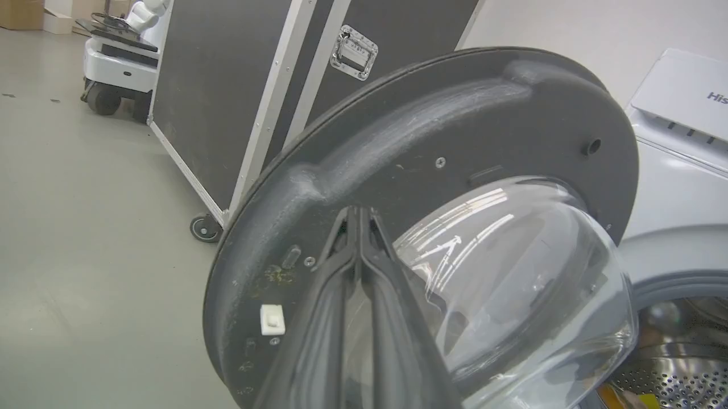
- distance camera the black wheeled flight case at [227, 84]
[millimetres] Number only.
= 581
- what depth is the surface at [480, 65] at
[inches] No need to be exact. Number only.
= 6
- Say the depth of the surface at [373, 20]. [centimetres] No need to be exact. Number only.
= 52
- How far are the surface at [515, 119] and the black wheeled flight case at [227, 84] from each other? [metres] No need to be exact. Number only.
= 0.60
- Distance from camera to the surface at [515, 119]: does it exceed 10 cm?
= yes
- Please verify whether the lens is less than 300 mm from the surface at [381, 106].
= yes
